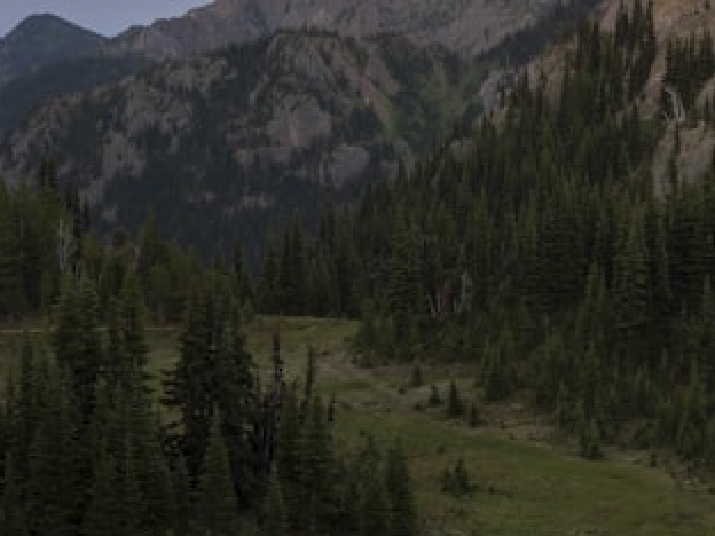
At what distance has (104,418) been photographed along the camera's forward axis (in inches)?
3203

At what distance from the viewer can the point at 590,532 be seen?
77.4 m

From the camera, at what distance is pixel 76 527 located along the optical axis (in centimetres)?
7877

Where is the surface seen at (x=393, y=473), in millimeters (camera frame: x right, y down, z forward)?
(2223, 11897, 78692)

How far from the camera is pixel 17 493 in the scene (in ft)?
259

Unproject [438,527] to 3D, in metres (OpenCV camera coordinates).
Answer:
(4.91, 15.18, 79.05)

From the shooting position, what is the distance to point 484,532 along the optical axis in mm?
77889

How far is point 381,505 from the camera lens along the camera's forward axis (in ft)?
251

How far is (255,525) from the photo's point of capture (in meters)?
77.9

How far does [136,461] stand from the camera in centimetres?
7816

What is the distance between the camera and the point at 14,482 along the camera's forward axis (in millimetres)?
79207

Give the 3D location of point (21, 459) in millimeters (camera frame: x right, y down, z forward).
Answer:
(-19255, 11026, 80338)
